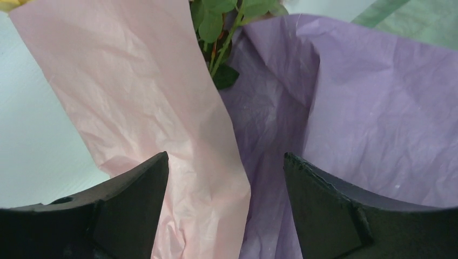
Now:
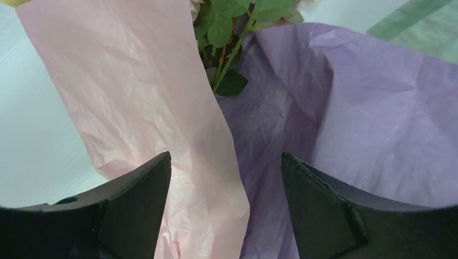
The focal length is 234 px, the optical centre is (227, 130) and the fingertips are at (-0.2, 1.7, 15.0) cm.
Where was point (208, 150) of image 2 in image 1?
[208, 136]
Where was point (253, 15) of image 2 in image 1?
[241, 11]
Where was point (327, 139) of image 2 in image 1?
[317, 118]
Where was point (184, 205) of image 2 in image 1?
[187, 193]
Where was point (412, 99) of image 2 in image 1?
[390, 76]
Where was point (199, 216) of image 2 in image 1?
[203, 203]
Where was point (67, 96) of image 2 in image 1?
[65, 97]
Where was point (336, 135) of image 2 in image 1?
[326, 113]
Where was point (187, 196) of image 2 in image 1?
[190, 184]
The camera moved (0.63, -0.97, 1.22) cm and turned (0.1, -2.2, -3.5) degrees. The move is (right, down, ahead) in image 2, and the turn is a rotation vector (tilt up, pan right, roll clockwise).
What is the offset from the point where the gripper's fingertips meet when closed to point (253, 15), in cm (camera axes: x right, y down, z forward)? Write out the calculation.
Match in image 1: (241, 11)
Lens distortion: small
Without the rotation = (241, 11) rotated by (-0.1, 2.2, 3.5) degrees = (257, 12)
Shift in x = 257 - 253 = 4 px, too small to triangulate
Depth ≈ 23.2 cm
Right of the camera = (x - centre x) * depth / focal length = (253 - 227) * 23.2 / 234 = 2.6 cm
Down from the camera = (y - centre y) * depth / focal length = (15 - 130) * 23.2 / 234 = -11.4 cm
From the fingertips = (right, down, depth) - fingertips = (2.6, -11.4, 23.2) - (-0.2, 1.7, 15.0) = (2.8, -13.1, 8.2) cm
Between the fingers? no
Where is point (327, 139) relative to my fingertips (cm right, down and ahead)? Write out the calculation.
Match in image 1: (317, 118)
Lens distortion: small
Without the rotation = (317, 118) rotated by (-0.1, 2.2, 3.5) degrees = (328, 124)
Shift in y = 124 - 139 = -15 px
Pixels from centre = 124 - 130 = -6 px
Depth = (focal length * move down - pixels from centre * move ahead) / shift = (234 * (-0.97) - (-6) * 1.22) / (-15) = (-226.98 - (-7.32)) / (-15) = -219.66 / (-15) = 14.6 cm
Right of the camera = (x - centre x) * depth / focal length = (327 - 227) * 14.6 / 234 = 6.2 cm
Down from the camera = (y - centre y) * depth / focal length = (139 - 130) * 14.6 / 234 = 0.6 cm
From the fingertips = (right, down, depth) - fingertips = (6.2, 0.6, 14.6) - (-0.2, 1.7, 15.0) = (6.4, -1.1, -0.4) cm
Between the fingers? no
